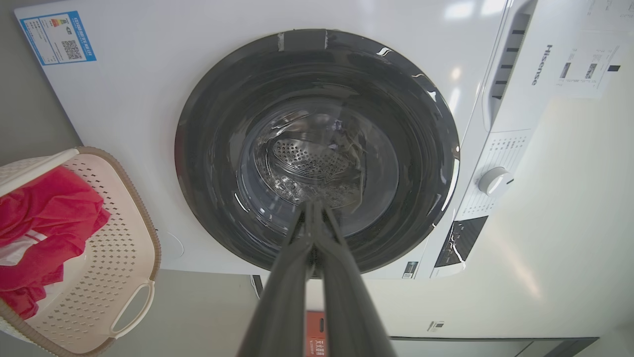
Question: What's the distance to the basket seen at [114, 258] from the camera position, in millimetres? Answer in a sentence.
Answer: From where the picture was taken, the basket seen at [114, 258] is about 481 millimetres away.

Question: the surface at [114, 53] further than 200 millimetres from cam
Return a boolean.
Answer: true

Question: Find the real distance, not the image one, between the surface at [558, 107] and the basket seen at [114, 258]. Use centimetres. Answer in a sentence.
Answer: The surface at [558, 107] and the basket seen at [114, 258] sit about 88.1 centimetres from each other.

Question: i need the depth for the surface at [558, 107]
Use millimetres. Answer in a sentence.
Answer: The z-distance from the camera to the surface at [558, 107] is 390 millimetres.

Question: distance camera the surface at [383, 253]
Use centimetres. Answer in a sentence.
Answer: From the viewpoint of this photo, the surface at [383, 253] is 50.9 centimetres away.

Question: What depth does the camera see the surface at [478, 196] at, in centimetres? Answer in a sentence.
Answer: The surface at [478, 196] appears at a camera distance of 48.1 centimetres.

